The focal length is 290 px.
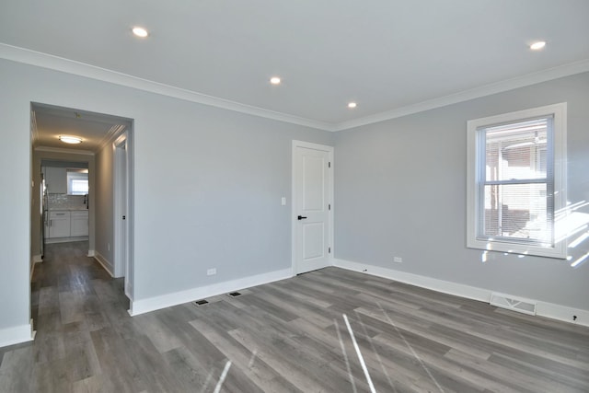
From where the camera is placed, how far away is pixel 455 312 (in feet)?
11.0

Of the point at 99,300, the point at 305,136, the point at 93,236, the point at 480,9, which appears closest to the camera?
the point at 480,9

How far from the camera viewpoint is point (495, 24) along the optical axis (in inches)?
90.2

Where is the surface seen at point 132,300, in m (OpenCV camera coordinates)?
(-1.90, 1.21, 3.40)

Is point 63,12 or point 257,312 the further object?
point 257,312

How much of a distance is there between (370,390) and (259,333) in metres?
1.22

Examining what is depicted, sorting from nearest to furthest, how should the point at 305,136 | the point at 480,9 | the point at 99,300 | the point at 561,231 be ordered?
the point at 480,9 → the point at 561,231 → the point at 99,300 → the point at 305,136

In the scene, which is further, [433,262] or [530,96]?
[433,262]

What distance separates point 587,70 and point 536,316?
2.65 metres

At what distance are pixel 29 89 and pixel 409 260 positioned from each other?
500 centimetres

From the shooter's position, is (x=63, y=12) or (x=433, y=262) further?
(x=433, y=262)

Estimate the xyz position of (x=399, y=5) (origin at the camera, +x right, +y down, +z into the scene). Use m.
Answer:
(0.74, -1.35, 2.05)

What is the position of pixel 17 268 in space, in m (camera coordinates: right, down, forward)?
(-2.55, 0.66, 2.69)

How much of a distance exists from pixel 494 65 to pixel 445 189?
1.63 metres

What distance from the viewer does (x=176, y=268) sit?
3670mm

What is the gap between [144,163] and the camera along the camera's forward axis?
342 cm

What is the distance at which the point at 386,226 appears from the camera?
4.76m

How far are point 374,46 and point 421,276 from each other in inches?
128

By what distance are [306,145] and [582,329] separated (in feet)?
13.6

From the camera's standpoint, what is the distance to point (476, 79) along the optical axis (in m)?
3.38

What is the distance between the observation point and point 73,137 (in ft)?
17.9

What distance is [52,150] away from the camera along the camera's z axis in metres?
6.87

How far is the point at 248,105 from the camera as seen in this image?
14.0 feet
